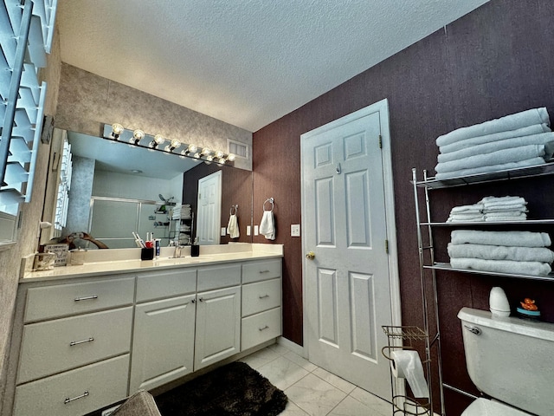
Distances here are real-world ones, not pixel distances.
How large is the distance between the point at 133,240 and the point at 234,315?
105 centimetres

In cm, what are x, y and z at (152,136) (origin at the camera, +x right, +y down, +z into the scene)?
(-113, -65, 211)

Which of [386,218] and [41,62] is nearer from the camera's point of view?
[41,62]

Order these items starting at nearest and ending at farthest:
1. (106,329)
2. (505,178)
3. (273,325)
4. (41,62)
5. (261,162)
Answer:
1. (41,62)
2. (505,178)
3. (106,329)
4. (273,325)
5. (261,162)

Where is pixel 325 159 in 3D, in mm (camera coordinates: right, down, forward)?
(429, -429, 2041)

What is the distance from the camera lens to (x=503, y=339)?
1.02 m

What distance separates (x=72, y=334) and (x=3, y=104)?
1296 millimetres

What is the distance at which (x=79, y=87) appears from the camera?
1.79 m

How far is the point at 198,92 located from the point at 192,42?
549mm

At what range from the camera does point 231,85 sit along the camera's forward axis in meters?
2.02

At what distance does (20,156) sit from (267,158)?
2.16m

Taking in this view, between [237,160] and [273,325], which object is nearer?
[273,325]

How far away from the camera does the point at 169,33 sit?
150cm

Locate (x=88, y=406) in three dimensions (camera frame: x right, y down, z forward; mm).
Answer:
(-1034, 1086, 1276)

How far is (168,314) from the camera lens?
1576mm

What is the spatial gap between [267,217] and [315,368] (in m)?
1.40

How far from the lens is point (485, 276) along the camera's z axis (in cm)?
122

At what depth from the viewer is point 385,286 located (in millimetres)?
1604

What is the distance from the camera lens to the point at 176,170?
2.27 meters

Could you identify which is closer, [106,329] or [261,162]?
[106,329]

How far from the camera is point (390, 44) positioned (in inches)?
63.1

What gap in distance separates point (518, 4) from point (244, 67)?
5.35ft

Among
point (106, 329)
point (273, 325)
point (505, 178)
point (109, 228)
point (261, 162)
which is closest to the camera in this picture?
point (505, 178)
